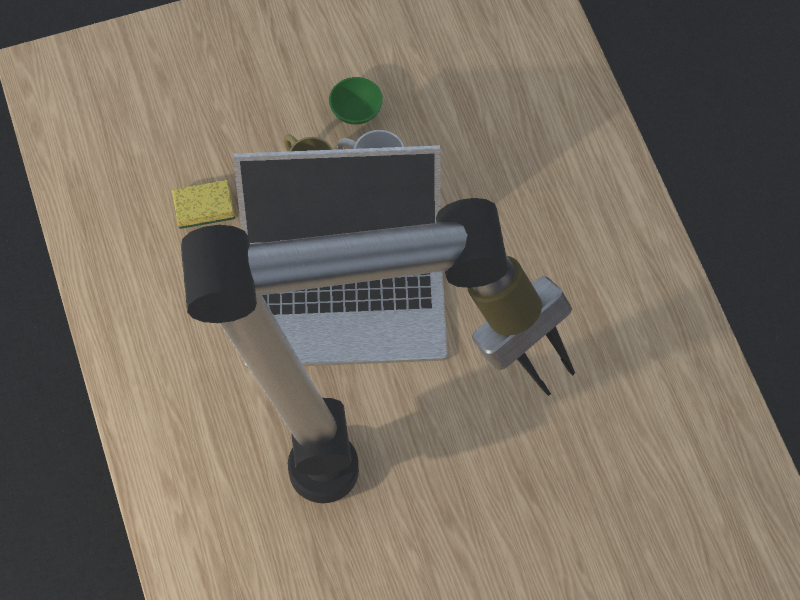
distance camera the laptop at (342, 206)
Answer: 2.64 meters.
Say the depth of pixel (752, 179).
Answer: 3.57 meters.
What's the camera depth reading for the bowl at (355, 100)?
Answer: 2.82 meters.
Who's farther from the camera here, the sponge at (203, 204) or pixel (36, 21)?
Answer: Pixel (36, 21).
